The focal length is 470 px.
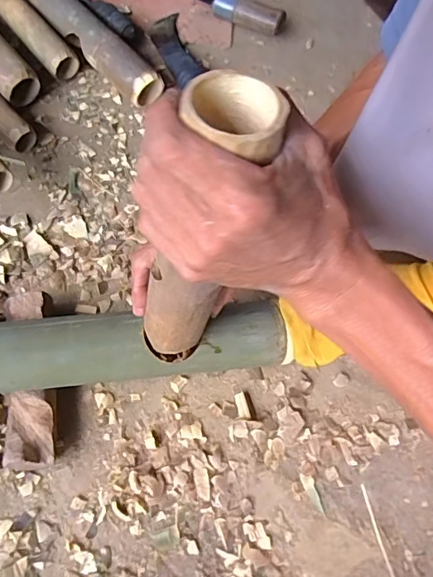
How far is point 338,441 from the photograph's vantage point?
505 mm

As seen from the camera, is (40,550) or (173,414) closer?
(40,550)

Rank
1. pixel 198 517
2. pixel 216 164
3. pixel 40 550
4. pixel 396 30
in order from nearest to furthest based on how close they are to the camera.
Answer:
1. pixel 216 164
2. pixel 396 30
3. pixel 40 550
4. pixel 198 517

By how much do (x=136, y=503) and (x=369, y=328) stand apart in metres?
0.309

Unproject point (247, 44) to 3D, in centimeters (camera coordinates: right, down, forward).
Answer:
(4.3, -36.5, 68.4)

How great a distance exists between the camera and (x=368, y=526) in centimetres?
48.6

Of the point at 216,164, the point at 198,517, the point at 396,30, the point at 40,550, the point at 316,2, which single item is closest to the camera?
the point at 216,164

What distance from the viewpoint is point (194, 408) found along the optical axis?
0.489 m

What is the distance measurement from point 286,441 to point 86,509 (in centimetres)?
20.4

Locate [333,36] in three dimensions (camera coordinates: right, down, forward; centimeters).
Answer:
(17.0, -38.0, 70.9)

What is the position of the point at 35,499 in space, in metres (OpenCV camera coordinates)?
(-0.170, 0.194, 0.426)

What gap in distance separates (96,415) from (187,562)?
0.151 metres

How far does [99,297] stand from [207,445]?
19.1cm

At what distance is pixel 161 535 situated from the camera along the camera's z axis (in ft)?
1.445

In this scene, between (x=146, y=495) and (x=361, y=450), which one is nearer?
(x=146, y=495)

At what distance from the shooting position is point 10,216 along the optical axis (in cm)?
52.4

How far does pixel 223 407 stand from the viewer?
494mm

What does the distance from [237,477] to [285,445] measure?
58 millimetres

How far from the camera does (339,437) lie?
507mm

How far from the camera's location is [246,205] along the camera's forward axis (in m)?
0.191

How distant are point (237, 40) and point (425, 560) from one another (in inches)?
26.21

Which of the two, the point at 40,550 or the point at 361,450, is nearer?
the point at 40,550

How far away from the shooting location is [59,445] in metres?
0.447
